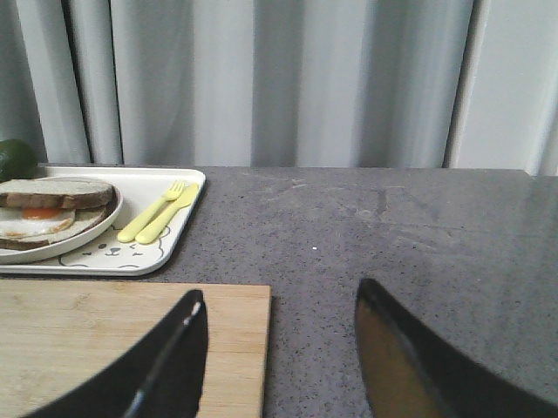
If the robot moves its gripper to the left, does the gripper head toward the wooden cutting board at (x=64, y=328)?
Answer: Yes.
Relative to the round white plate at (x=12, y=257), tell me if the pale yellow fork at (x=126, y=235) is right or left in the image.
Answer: Right.
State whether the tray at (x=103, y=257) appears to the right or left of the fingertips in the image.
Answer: Left.
